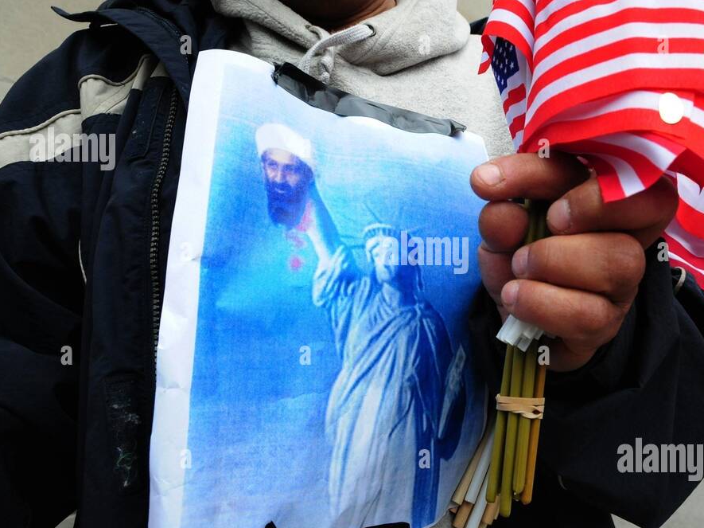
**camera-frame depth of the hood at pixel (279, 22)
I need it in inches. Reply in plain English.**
Relative to the camera, the hood at pixel (279, 22) sits at a depth of 19.4 in.

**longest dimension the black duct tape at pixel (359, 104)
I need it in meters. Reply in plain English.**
The maximum extent of the black duct tape at pixel (359, 104) is roughly 0.119 m.

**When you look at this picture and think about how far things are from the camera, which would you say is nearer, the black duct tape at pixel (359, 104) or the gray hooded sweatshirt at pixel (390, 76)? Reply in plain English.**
Comparing the black duct tape at pixel (359, 104) with the gray hooded sweatshirt at pixel (390, 76), the nearer to the camera is the black duct tape.

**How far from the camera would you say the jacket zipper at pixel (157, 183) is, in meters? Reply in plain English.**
The jacket zipper at pixel (157, 183) is at a depth of 0.416 m.

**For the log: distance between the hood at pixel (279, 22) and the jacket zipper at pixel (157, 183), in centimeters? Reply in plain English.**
The distance separating the hood at pixel (279, 22) and the jacket zipper at pixel (157, 183) is roughly 14.7 cm.

